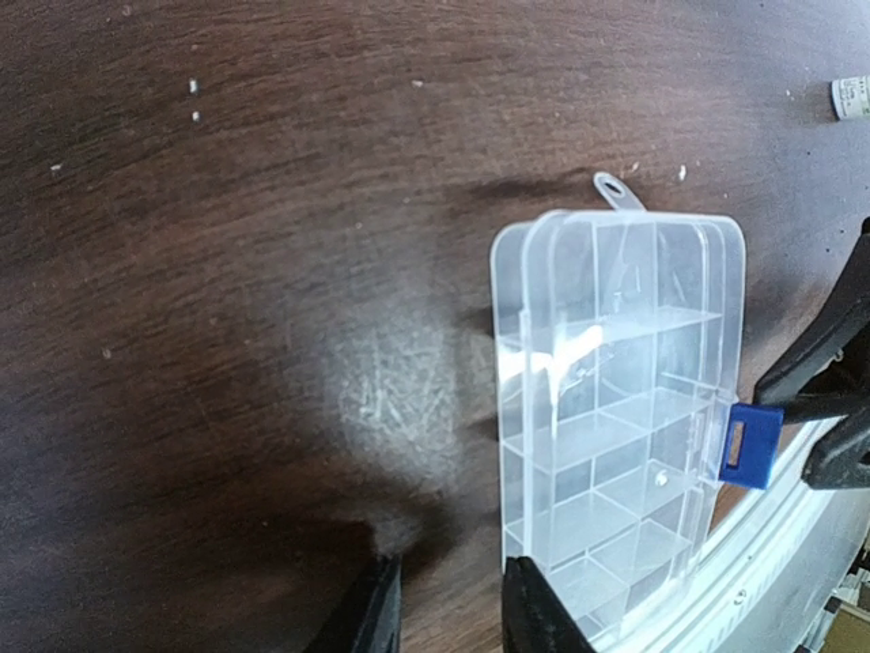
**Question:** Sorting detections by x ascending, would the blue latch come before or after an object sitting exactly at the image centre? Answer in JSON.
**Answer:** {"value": "after"}

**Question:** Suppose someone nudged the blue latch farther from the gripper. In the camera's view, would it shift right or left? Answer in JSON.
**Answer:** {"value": "right"}

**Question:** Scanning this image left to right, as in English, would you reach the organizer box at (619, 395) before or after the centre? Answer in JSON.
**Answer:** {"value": "after"}

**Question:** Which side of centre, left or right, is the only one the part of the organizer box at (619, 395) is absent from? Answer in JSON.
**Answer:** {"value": "left"}

